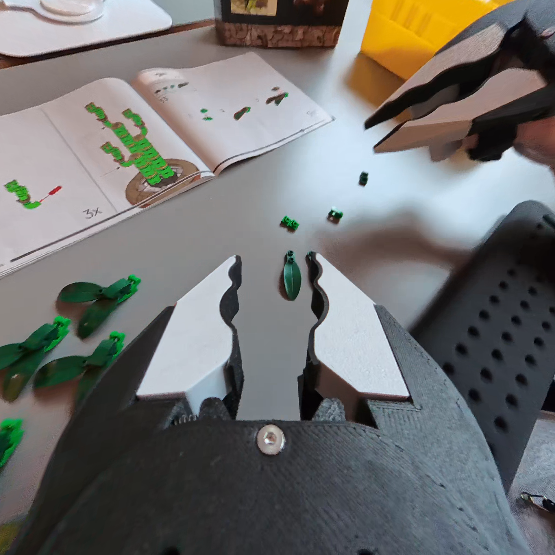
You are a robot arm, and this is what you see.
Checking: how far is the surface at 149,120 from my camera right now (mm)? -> 251 millimeters.
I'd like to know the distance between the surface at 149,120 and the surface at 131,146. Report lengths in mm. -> 40 millimeters.
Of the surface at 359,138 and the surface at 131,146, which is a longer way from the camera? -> The surface at 359,138.
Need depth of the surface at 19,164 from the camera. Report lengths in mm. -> 214 millimeters.
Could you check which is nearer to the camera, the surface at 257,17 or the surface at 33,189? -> The surface at 33,189.
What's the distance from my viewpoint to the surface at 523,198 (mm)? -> 301 millimeters.
